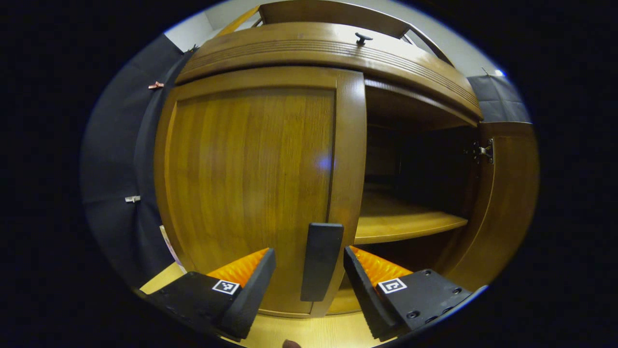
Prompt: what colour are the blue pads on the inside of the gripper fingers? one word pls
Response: Orange

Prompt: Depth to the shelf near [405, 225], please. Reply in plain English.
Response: About 192 millimetres from the camera.

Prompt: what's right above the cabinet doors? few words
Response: a wooden drawer front

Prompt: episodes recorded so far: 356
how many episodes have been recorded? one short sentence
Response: 356 episodes have been recorded so far.

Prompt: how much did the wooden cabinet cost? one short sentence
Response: Can't tell the cabinet's price from a photo.

